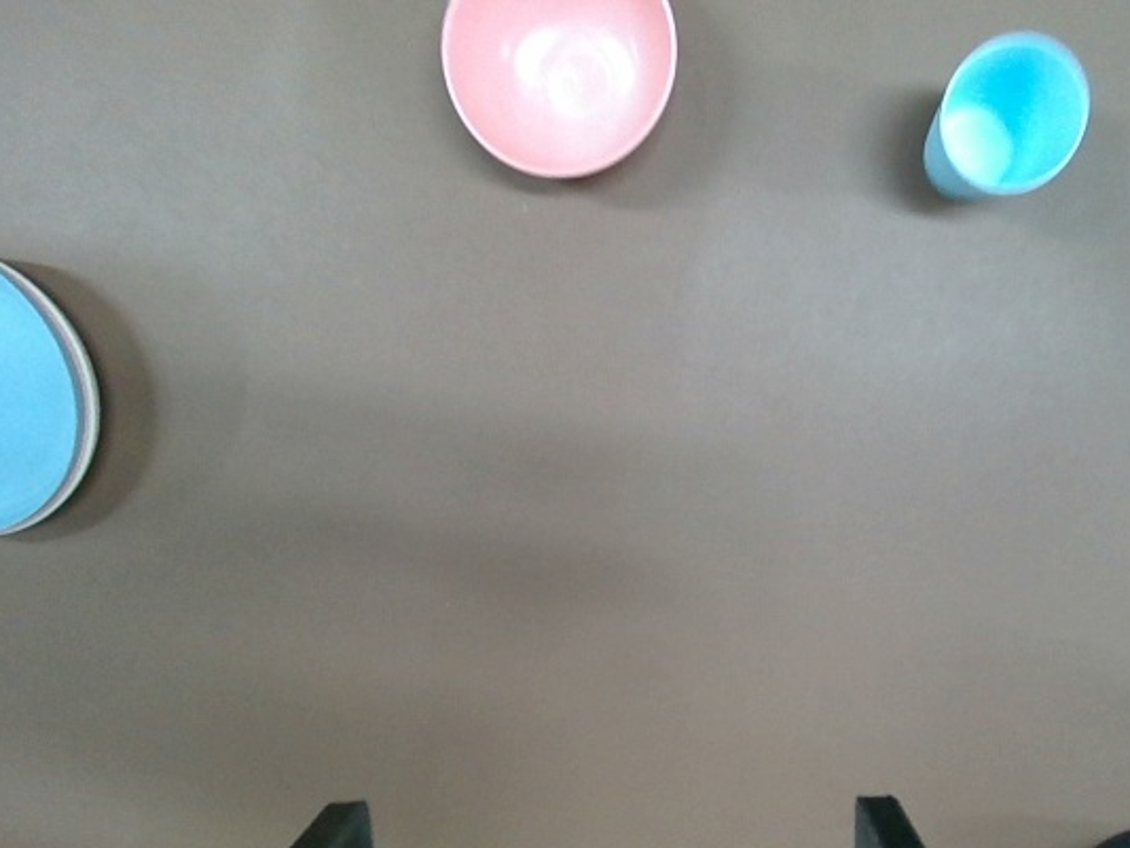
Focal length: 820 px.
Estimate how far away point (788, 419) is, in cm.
55.1
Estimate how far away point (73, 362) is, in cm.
54.7
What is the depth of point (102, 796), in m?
0.636
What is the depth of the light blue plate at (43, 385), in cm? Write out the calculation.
Real size ~ 15.2 cm
Edges: (44, 297), (44, 519)
Size in the image = 519 - 297 = 222 px
Distance = focal length * real size / size in the image = 820 * 15.2 / 222 = 56.1 cm
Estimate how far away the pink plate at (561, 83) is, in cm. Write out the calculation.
Real size ~ 13.2 cm
Edges: (449, 88), (669, 88)
Size in the image = 669 - 449 = 220 px
Distance = focal length * real size / size in the image = 820 * 13.2 / 220 = 49.2 cm
